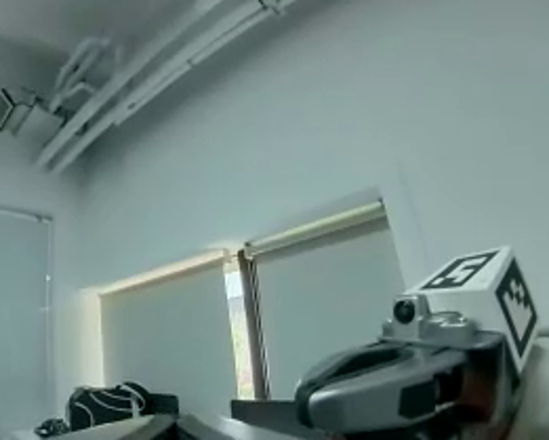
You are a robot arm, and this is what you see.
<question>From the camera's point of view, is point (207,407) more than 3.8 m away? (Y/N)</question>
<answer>N</answer>
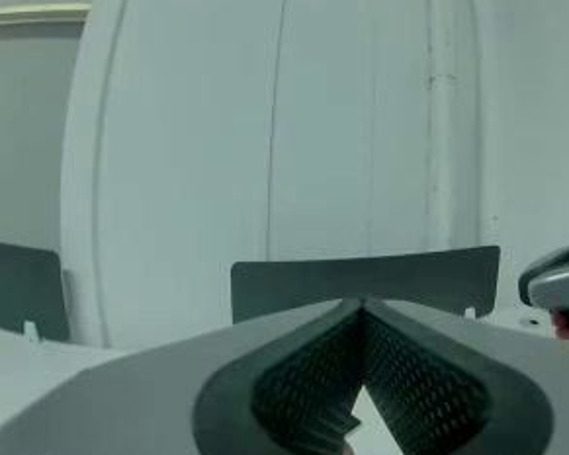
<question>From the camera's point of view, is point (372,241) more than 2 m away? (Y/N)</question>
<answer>N</answer>
